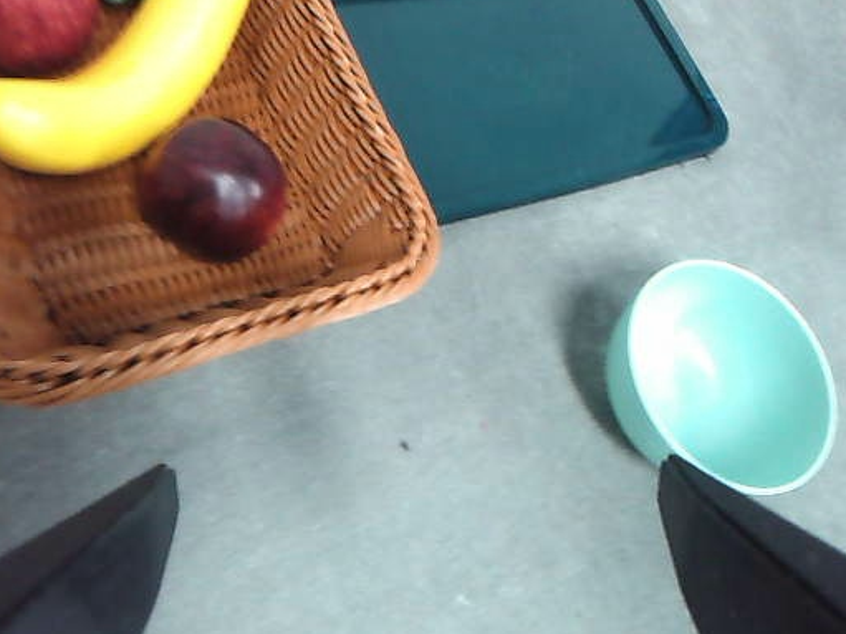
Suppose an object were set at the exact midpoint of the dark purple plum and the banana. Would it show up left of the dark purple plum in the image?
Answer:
yes
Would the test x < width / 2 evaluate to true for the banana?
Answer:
yes
